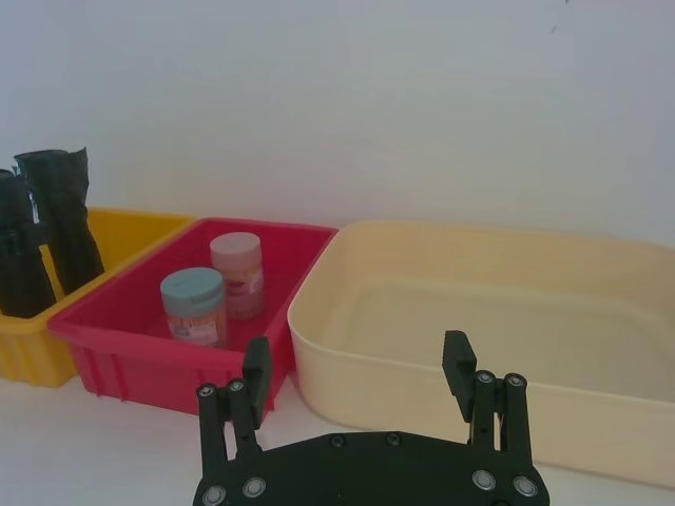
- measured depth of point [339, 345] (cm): 40
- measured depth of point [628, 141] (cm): 42
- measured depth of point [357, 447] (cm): 11
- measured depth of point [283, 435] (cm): 30
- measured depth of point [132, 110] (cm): 52
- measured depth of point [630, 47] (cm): 38
